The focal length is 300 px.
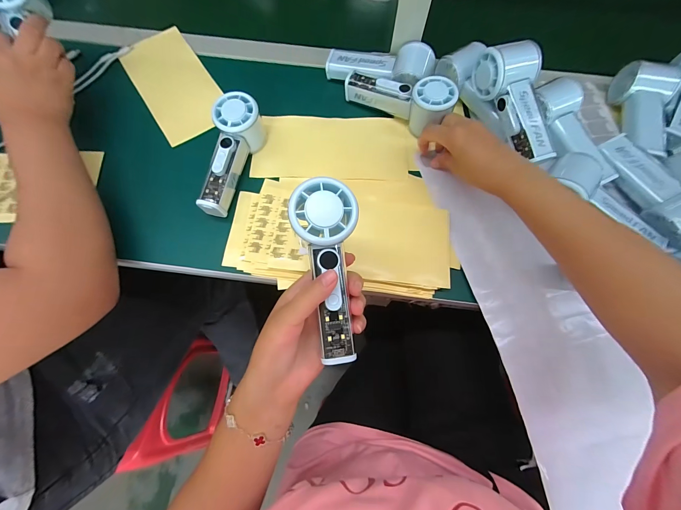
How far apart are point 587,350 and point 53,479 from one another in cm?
70.0

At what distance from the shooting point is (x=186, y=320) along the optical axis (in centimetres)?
57.0

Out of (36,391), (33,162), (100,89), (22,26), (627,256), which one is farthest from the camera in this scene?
(100,89)

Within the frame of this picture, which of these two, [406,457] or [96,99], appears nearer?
[406,457]

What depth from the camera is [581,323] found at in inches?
13.20

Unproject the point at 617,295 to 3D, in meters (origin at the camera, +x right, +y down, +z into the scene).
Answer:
(0.238, 0.035, 0.254)

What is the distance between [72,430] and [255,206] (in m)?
0.42

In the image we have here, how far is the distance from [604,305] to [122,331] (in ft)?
2.07

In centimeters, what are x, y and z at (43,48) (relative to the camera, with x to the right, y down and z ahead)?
(-36.1, -25.1, 35.9)

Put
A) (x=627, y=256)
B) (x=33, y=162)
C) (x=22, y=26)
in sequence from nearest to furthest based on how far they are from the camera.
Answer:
1. (x=627, y=256)
2. (x=33, y=162)
3. (x=22, y=26)

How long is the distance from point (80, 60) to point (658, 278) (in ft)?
2.56

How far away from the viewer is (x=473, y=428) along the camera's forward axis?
429 millimetres

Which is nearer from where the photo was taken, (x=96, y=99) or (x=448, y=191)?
(x=448, y=191)

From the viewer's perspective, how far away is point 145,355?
502 millimetres

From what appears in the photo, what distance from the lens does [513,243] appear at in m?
0.37

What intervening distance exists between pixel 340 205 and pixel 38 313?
0.30 m

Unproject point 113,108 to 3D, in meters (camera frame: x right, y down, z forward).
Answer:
(-0.336, -0.218, 0.439)

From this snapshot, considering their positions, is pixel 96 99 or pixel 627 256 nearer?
pixel 627 256

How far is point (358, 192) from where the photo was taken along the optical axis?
1.325 feet

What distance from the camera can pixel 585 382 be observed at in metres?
0.32

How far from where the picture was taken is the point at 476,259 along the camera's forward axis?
374mm

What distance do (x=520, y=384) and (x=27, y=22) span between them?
28.28 inches

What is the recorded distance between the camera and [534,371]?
0.33 m
